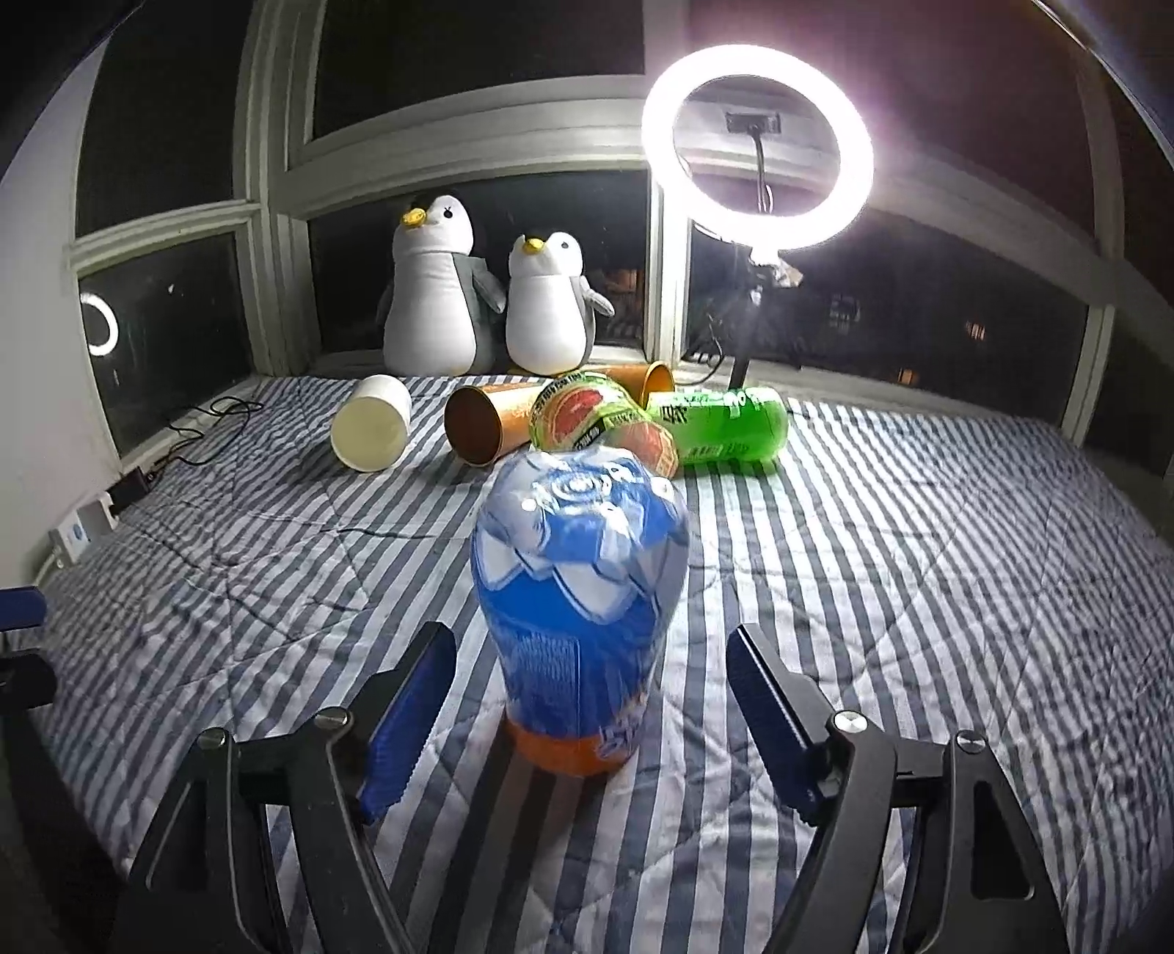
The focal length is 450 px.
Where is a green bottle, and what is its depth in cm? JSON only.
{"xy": [711, 425], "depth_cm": 36.1}
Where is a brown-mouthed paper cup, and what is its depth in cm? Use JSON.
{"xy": [486, 422], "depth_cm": 36.4}
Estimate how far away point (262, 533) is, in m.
0.304
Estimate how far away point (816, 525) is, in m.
0.316
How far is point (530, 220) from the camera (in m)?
0.582
